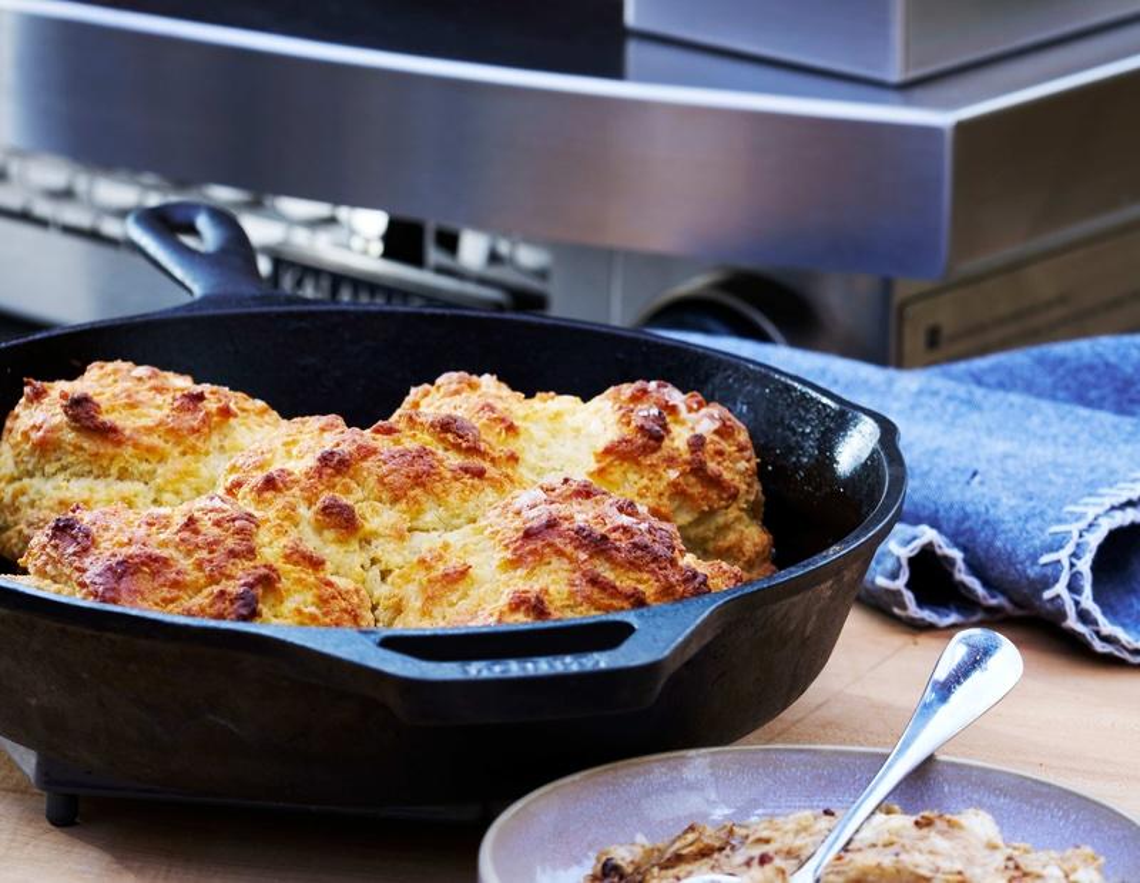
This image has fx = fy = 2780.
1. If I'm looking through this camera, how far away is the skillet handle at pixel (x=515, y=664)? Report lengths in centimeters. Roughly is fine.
Seen from the camera, the skillet handle at pixel (x=515, y=664) lies at a depth of 71 centimeters.
